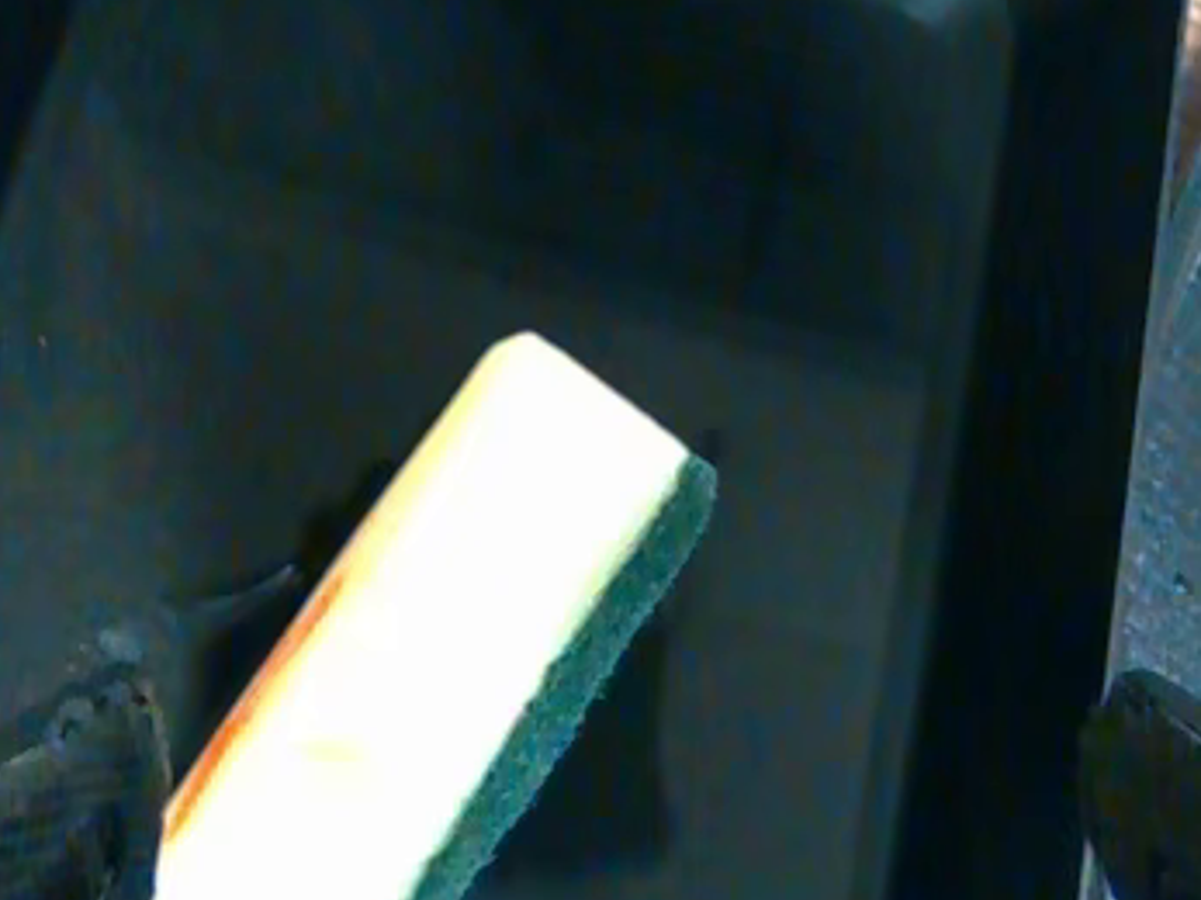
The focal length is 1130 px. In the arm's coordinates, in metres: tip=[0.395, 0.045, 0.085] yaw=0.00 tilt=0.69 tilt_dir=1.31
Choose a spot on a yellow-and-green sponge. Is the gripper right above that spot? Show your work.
Yellow-and-green sponge: at (430, 680)
Where the gripper would land: (550, 685)
Error right in the picture ≈ -0.014 m
Error up in the picture ≈ 0.001 m
Picture right, in the arm's axes = (cos(yaw), sin(yaw)) = (cos(0.00), sin(0.00)) = (1.000, 0.000)
Picture up, in the arm's axes = (-sin(yaw), cos(yaw)) = (0.000, 1.000)
Move = error right · picture right + error up · picture up = -0.014 · (1.000, 0.000) + 0.001 · (0.000, 1.000) = (-0.014, 0.001) m
New position = tip + move = (0.395, 0.045) + (-0.014, 0.001) = (0.381, 0.046) m
Length of the move = √((-0.014)² + 0.001²) = 0.014 m
Lined up (within 0.02 m)? 0.014 < 0.02, so yes
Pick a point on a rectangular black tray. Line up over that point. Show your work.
Rectangular black tray: at (1036, 126)
Where the gripper would land: (550, 685)
Error right in the picture ≈ 0.097 m
Error up in the picture ≈ 0.097 m
Picture right, in the arm's axes = (cos(yaw), sin(yaw)) = (cos(0.00), sin(0.00)) = (1.000, 0.000)
Picture up, in the arm's axes = (-sin(yaw), cos(yaw)) = (0.000, 1.000)
Move = error right · picture right + error up · picture up = 0.097 · (1.000, 0.000) + 0.097 · (0.000, 1.000) = (0.097, 0.097) m
New position = tip + move = (0.395, 0.045) + (0.097, 0.097) = (0.492, 0.142) m
Length of the move = √(0.097² + 0.097²) = 0.137 m
Lined up to begin with (within 0.02 m)? 0.137 ≥ 0.02, so no
